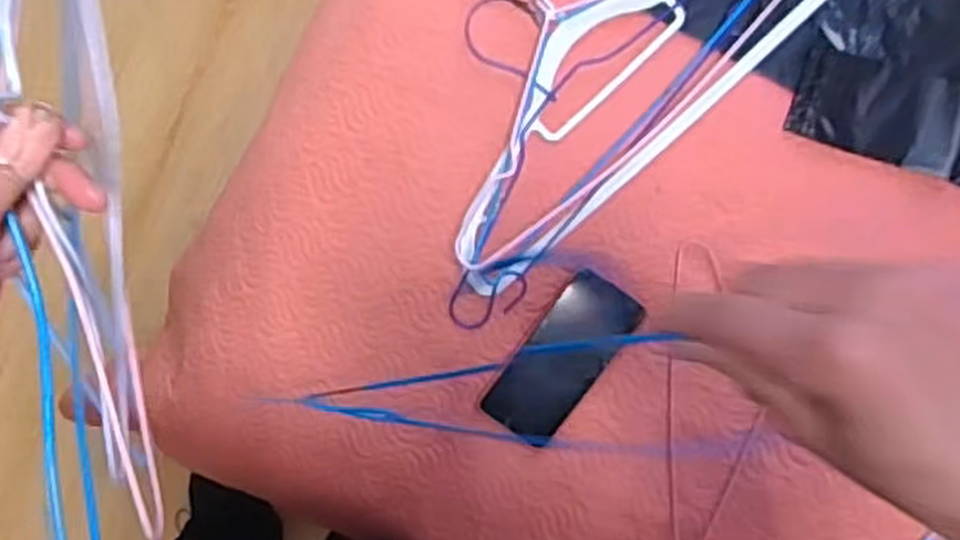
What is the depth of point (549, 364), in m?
0.792
